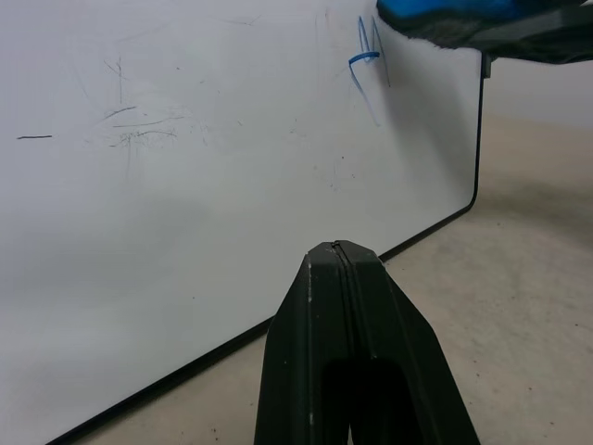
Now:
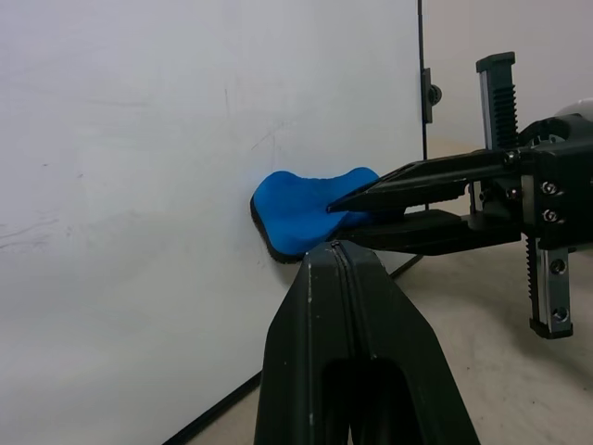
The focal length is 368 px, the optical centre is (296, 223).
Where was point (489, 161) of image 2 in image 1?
moved
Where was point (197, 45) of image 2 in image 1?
out of view
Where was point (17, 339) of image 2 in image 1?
[127, 217]
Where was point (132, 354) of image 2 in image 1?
[212, 249]
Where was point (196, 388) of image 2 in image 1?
[259, 292]
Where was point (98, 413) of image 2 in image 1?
[183, 296]
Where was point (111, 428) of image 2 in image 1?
[192, 312]
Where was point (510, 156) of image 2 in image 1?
moved
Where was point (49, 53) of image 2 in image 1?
out of view
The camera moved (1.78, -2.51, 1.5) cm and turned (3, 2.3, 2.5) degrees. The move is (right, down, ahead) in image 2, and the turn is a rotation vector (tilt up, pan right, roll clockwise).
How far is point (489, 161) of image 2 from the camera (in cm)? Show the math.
Match in image 1: it moved, so can't triangulate
Estimated depth ≈ 15.9 cm
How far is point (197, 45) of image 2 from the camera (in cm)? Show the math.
Match in image 1: out of view, so can't triangulate
Estimated depth ≈ 12.4 cm
